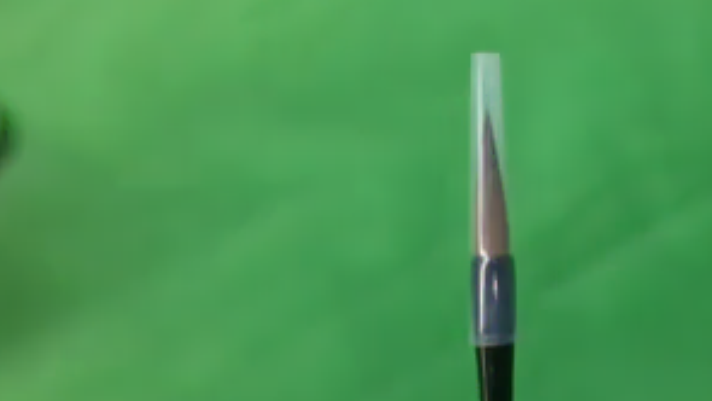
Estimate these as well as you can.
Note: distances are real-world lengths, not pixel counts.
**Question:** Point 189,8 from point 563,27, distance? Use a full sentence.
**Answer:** The distance of point 189,8 from point 563,27 is about 11.9 cm.

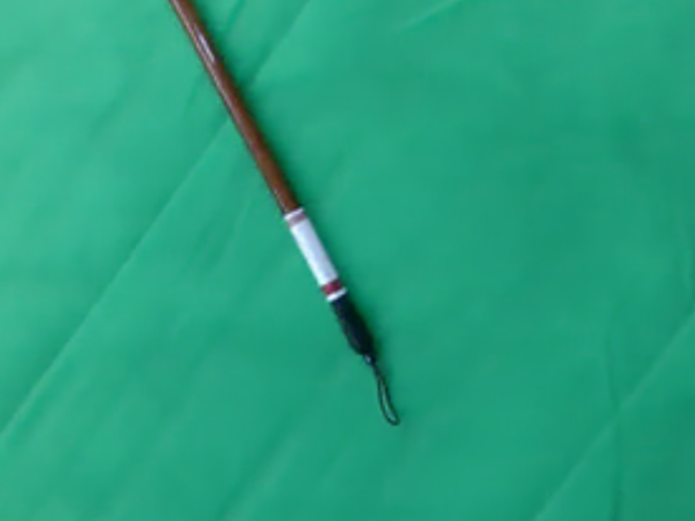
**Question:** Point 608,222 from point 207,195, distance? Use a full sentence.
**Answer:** The distance of point 608,222 from point 207,195 is about 14.7 cm.

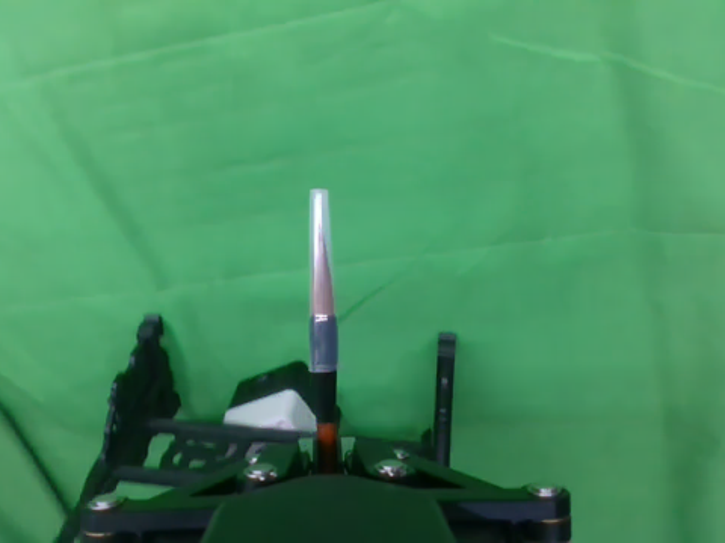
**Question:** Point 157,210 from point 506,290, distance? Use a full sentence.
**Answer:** The distance of point 157,210 from point 506,290 is about 26.7 cm.

